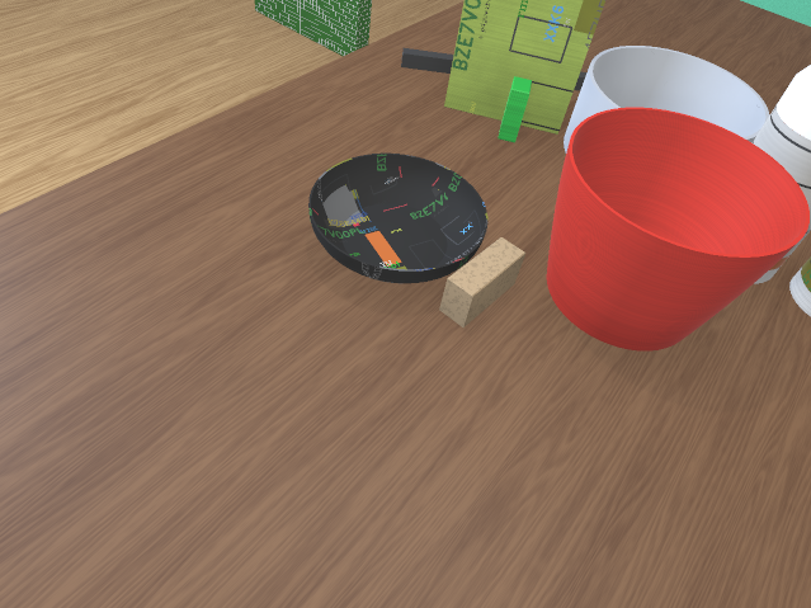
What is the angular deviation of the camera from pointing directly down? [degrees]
42
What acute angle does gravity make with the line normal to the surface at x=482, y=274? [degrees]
0
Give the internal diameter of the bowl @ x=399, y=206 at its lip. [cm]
12
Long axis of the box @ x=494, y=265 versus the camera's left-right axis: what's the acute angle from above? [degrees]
48
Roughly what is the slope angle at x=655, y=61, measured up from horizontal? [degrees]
90
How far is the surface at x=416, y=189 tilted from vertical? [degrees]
50
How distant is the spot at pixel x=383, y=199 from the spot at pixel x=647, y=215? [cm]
21
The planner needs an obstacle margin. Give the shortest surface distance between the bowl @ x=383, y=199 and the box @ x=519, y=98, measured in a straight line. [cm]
12
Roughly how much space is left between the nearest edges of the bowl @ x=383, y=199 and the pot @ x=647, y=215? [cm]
4
